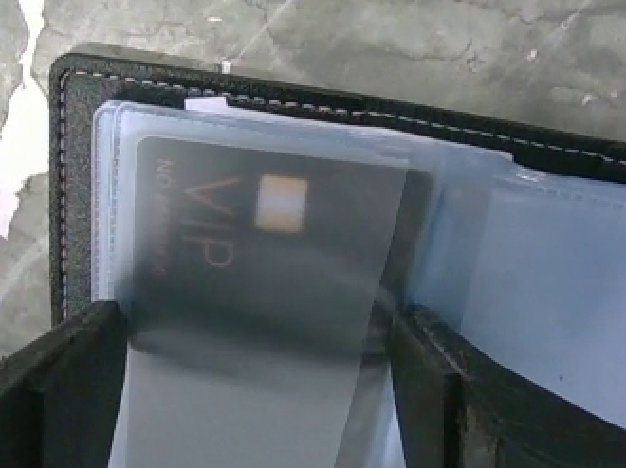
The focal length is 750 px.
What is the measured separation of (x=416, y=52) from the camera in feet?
0.431

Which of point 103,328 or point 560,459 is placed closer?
point 560,459

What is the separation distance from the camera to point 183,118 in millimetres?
132

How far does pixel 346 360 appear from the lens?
15.0 centimetres

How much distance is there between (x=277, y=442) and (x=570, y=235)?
75mm

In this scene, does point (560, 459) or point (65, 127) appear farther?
point (65, 127)

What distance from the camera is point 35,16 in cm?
13.6

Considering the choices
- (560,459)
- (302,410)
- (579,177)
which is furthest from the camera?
(302,410)

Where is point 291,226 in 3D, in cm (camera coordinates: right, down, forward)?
(-0.4, -0.1, 13.8)

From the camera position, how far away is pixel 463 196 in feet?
0.435

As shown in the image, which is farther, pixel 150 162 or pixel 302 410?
pixel 302 410

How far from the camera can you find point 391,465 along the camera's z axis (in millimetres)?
163

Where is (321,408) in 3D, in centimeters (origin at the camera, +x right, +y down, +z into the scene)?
(0.2, 3.6, 15.6)

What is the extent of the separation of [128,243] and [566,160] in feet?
0.269

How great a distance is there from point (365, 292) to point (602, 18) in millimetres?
63

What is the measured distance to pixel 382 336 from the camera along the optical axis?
14.7 cm

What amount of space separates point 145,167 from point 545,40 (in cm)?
7.4

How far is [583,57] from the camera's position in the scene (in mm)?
128

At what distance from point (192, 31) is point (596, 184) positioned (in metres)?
0.076

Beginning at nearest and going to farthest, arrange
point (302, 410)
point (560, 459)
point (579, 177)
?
point (560, 459) → point (579, 177) → point (302, 410)

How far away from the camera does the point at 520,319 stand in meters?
0.140

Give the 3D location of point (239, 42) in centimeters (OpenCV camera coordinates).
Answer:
(-1.3, -3.5, 13.4)

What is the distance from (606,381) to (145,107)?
10.0 cm
